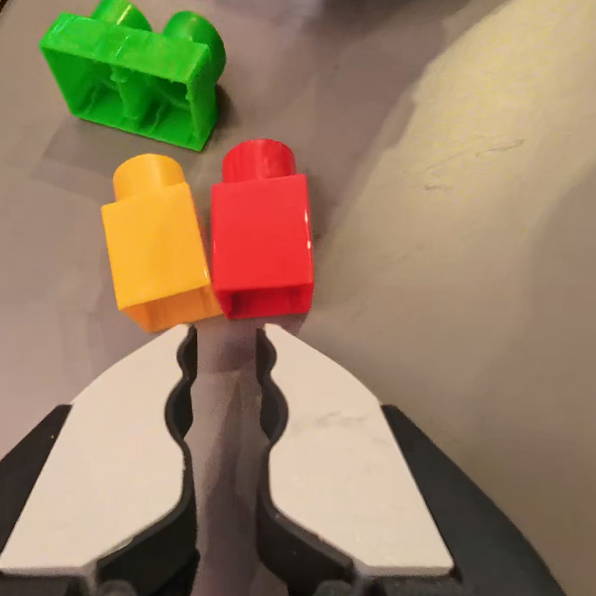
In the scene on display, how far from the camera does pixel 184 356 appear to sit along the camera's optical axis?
0.110 metres

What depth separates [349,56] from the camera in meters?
0.202

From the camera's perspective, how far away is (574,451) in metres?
0.150

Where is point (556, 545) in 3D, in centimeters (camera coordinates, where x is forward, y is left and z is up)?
(13.9, -8.0, -8.0)

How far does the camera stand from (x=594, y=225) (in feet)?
0.582

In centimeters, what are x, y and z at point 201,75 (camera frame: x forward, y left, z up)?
(16.3, 3.8, 7.8)

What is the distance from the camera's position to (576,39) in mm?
204

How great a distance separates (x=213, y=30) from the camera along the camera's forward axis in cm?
17.5

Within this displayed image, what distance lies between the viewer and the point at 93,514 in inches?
2.35

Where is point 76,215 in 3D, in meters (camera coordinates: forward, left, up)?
(0.175, 0.096, 0.034)

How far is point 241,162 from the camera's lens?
0.152 meters

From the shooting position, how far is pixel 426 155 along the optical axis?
0.187 m
